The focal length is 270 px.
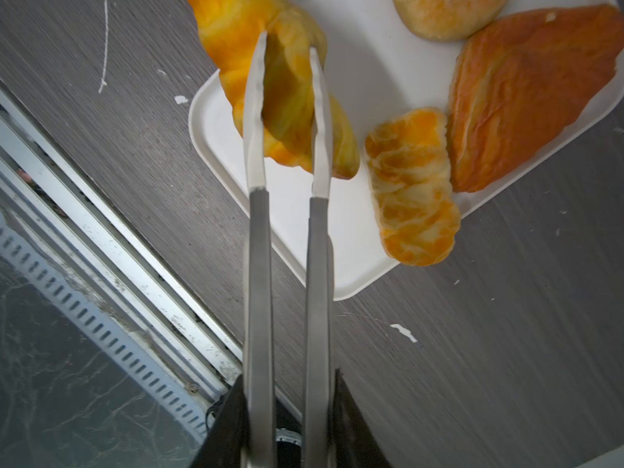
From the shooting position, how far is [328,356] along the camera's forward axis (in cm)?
6.9

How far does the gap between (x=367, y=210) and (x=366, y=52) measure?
0.401 feet

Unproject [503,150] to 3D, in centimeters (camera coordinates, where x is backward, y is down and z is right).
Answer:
(-21.0, -5.7, 14.0)

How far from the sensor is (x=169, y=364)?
28.8 centimetres

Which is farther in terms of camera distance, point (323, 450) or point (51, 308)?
point (51, 308)

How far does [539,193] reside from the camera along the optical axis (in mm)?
261

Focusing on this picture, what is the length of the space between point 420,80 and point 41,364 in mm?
486

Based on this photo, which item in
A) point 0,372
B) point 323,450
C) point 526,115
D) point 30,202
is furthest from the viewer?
point 0,372

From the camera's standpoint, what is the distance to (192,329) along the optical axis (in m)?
0.28

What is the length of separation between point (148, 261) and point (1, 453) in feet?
1.16

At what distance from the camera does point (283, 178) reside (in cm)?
24.4

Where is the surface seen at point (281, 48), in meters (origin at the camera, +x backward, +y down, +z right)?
(-0.124, -0.081, -0.015)

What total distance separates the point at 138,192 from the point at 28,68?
0.428 ft

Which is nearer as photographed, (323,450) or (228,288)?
(323,450)

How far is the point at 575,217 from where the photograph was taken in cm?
26.9

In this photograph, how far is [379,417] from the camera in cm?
32.3

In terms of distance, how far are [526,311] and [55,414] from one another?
556mm

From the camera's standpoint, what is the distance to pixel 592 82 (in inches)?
7.80

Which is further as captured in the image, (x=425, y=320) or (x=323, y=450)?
(x=425, y=320)

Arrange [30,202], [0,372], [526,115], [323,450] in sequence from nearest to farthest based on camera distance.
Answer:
[323,450] → [526,115] → [30,202] → [0,372]

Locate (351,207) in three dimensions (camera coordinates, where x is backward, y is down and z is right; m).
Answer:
(-0.253, -0.023, 0.035)

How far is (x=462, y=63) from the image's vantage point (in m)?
0.21

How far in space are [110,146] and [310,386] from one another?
0.27 m
